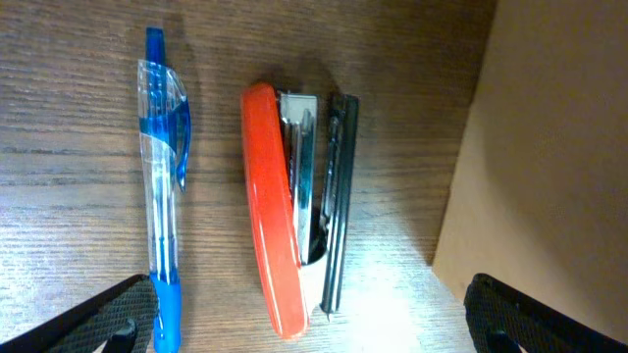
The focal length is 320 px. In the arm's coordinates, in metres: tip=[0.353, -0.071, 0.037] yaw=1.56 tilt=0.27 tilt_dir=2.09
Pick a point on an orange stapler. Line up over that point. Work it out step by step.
Orange stapler: pixel (280, 235)
Going straight down, the gripper lands at: (296, 243)
Gap right in the image ≈ -0.006 m
Gap up in the image ≈ 0.004 m
Image right, in the arm's axes = (cos(yaw), sin(yaw)) = (cos(1.56), sin(1.56)) = (0.011, 1.000)
Image up, in the arm's axes = (-sin(yaw), cos(yaw)) = (-1.000, 0.011)
Move = gap right · image right + gap up · image up = -0.006 · (0.011, 1.000) + 0.004 · (-1.000, 0.011) = (-0.004, -0.006) m
New position = tip + move = (0.353, -0.071) + (-0.004, -0.006) = (0.349, -0.077) m
Distance to move = √((-0.004)² + (-0.006)²) = 0.007 m
Already lined up (within 0.02 m)? 0.007 < 0.02, so yes
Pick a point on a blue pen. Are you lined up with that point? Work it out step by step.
Blue pen: pixel (161, 226)
Going straight down, the gripper lands at: (296, 243)
Gap right in the image ≈ -0.049 m
Gap up in the image ≈ 0.006 m
Image right, in the arm's axes = (cos(yaw), sin(yaw)) = (cos(1.56), sin(1.56)) = (0.011, 1.000)
Image up, in the arm's axes = (-sin(yaw), cos(yaw)) = (-1.000, 0.011)
Move = gap right · image right + gap up · image up = -0.049 · (0.011, 1.000) + 0.006 · (-1.000, 0.011) = (-0.007, -0.049) m
New position = tip + move = (0.353, -0.071) + (-0.007, -0.049) = (0.346, -0.120) m
Distance to move = √((-0.007)² + (-0.049)²) = 0.049 m
Lined up (within 0.02 m)? 0.049 ≥ 0.02, so no
